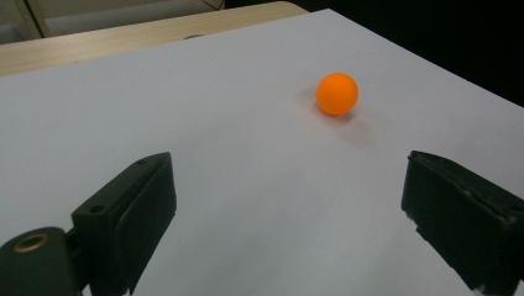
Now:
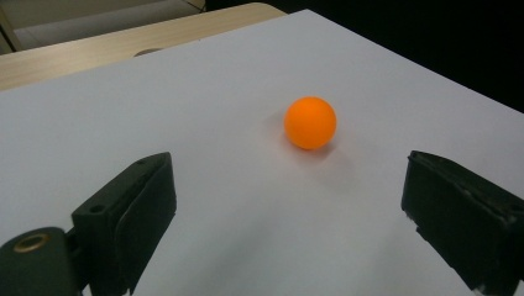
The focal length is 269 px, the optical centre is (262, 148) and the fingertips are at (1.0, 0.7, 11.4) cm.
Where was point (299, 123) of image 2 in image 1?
[329, 93]
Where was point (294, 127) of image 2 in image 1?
[324, 97]
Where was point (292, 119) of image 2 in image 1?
[322, 90]
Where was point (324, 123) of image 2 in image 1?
[348, 94]
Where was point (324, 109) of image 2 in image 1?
[349, 83]
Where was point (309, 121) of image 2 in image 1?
[337, 91]
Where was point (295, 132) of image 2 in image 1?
[325, 101]
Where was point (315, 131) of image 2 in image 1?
[341, 100]
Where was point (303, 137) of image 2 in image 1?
[331, 104]
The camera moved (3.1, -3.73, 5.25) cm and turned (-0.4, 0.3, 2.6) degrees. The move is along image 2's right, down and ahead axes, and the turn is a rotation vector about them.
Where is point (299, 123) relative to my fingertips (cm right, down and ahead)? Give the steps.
In image 1: (329, 93)
Lens distortion: small
Corrected for the turn = (329, 93) rotated by (0.4, -0.3, -2.6) degrees = (325, 88)
Shift in y = 88 − 123 = -35 px
Pixels from centre = 88 − 148 = -60 px
Depth = (focal length × move down − pixels from centre × move ahead) ÷ shift = (269 × (-3.73) − (-60) × 5.25) ÷ (-35) = (-1003.37 − (-315)) ÷ (-35) = -688.37 ÷ (-35) = 19.7 cm
Right of the camera = (x − centre x) × depth ÷ focal length = (299 − 262) × 19.7 ÷ 269 = 2.7 cm
Down from the camera = (y − centre y) × depth ÷ focal length = (123 − 148) × 19.7 ÷ 269 = -1.8 cm
Offset = (right, down, depth) − fingertips = (2.7, -1.8, 19.7) − (1.0, 0.7, 11.4) = (1.7, -2.5, 8.3) cm
If I closed now, would that point be between the fingertips? no
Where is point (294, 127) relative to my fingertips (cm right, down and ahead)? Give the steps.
In image 1: (324, 97)
Lens distortion: small
Corrected for the turn = (324, 97) rotated by (0.4, -0.3, -2.6) degrees = (320, 92)
Shift in y = 92 − 127 = -35 px
Pixels from centre = 92 − 148 = -56 px
Depth = (focal length × move down − pixels from centre × move ahead) ÷ shift = (269 × (-3.73) − (-56) × 5.25) ÷ (-35) = (-1003.37 − (-294)) ÷ (-35) = -709.37 ÷ (-35) = 20.3 cm
Right of the camera = (x − centre x) × depth ÷ focal length = (294 − 262) × 20.3 ÷ 269 = 2.4 cm
Down from the camera = (y − centre y) × depth ÷ focal length = (127 − 148) × 20.3 ÷ 269 = -1.6 cm
Offset = (right, down, depth) − fingertips = (2.4, -1.6, 20.3) − (1.0, 0.7, 11.4) = (1.4, -2.3, 8.9) cm
If I closed now, would that point be between the fingertips? no
